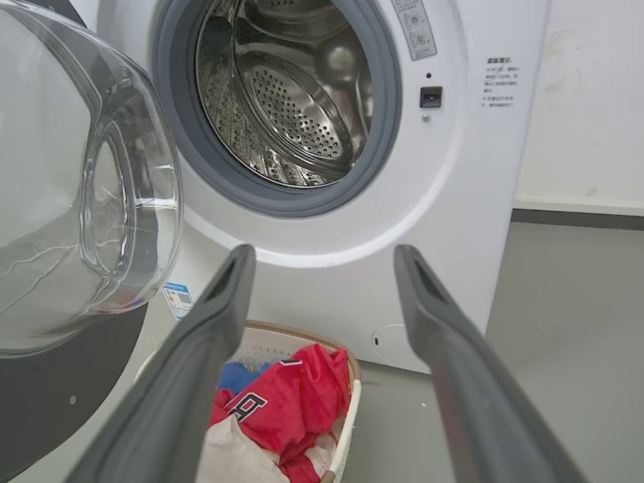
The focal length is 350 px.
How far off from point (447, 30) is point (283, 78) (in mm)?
534

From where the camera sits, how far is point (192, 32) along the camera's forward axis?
468mm

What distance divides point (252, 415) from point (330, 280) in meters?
0.22

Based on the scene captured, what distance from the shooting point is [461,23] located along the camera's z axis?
12.72 inches

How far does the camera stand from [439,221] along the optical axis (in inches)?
17.23

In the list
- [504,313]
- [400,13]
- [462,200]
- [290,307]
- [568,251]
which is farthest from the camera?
[568,251]

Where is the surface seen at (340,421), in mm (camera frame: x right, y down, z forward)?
(27, 261, 513)

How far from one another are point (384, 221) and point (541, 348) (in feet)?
1.44

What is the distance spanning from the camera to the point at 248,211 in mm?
554

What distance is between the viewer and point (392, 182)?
0.45 meters

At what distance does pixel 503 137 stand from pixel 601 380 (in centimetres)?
50.8

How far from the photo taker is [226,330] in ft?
0.29

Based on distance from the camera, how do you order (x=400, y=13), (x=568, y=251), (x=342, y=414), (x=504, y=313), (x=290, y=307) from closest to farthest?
(x=400, y=13) < (x=342, y=414) < (x=290, y=307) < (x=504, y=313) < (x=568, y=251)

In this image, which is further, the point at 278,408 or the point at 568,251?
the point at 568,251

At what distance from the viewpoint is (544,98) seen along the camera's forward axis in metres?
0.83

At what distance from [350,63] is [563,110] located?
0.53m

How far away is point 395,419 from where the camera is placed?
582 millimetres

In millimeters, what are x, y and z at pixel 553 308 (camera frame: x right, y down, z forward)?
(488, 141, 742)

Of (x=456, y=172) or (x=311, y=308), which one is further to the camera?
(x=311, y=308)

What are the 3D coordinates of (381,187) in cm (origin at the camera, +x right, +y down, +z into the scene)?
(7.7, -7.1, 45.8)

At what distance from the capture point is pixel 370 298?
55.0cm

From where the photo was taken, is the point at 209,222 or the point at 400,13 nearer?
the point at 400,13

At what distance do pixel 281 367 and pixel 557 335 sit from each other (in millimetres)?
547
